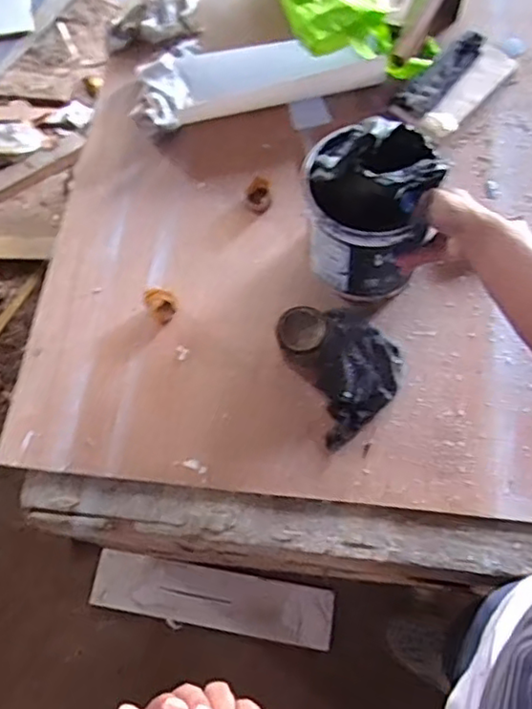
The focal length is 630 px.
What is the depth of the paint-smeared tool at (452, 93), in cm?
108.5
